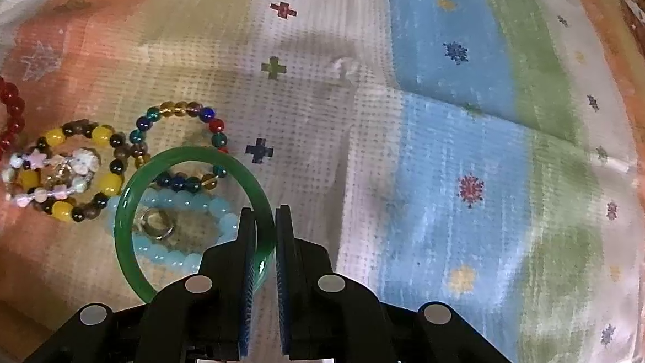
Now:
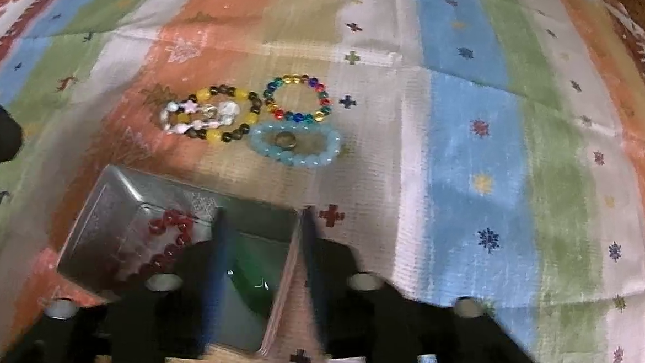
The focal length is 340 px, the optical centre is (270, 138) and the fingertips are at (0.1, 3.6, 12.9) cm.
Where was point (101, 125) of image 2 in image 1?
out of view
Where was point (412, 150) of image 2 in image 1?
[359, 237]
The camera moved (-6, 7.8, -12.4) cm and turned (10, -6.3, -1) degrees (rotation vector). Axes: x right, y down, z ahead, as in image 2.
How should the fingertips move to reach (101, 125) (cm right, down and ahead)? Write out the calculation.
Match in image 1: out of view, so can't triangulate
Estimated depth ~ 31.3 cm
Right of the camera ~ -17.0 cm
Down from the camera ~ -1.3 cm
From the fingertips = (right, down, depth) - fingertips = (-17.0, -1.3, 31.3) - (0.1, 3.6, 12.9) = (-17.1, -4.9, 18.4) cm
Between the fingers? no
